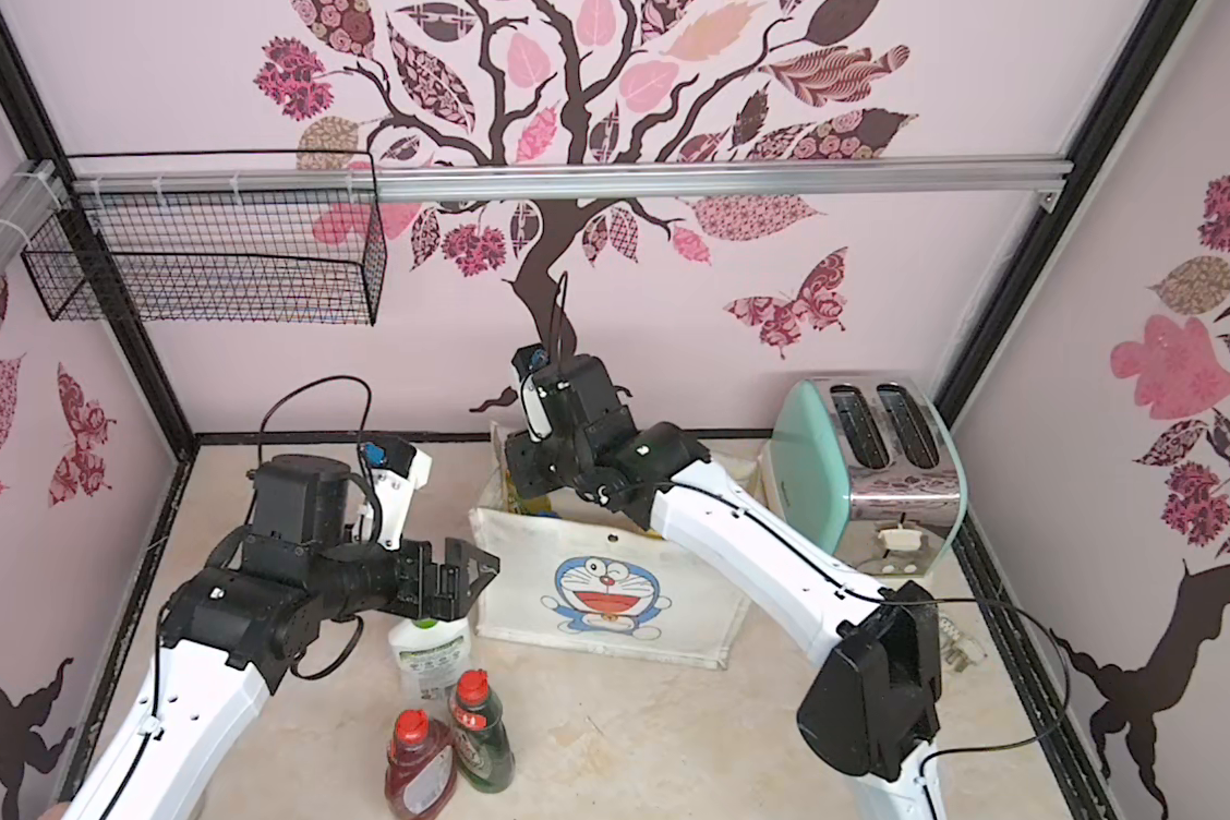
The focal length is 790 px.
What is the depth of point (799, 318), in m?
1.16
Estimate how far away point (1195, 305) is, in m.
0.80
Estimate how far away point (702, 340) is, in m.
1.18
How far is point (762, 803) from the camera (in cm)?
87.5
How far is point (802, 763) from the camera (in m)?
0.91
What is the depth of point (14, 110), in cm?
84.9
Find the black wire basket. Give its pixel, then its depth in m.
(291, 237), 0.972 m
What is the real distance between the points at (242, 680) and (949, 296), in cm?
110.1
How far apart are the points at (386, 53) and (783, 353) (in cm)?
69.2
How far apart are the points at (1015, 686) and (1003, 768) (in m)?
0.12
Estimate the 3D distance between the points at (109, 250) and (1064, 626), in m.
1.31
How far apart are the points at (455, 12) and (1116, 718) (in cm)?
107.7
